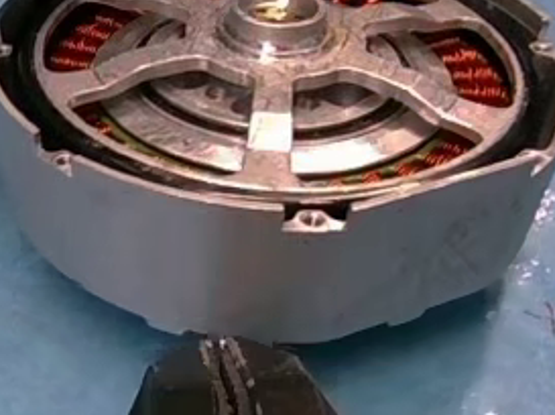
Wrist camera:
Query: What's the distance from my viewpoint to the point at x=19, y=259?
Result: Approximately 136 millimeters.
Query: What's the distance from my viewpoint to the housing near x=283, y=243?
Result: Approximately 102 millimeters.
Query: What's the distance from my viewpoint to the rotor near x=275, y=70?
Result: Approximately 129 millimeters.
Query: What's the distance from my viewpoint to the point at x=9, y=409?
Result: Approximately 112 millimeters.
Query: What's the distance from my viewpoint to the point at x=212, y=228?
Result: Approximately 101 millimeters.
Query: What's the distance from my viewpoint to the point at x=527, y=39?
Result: Approximately 143 millimeters.
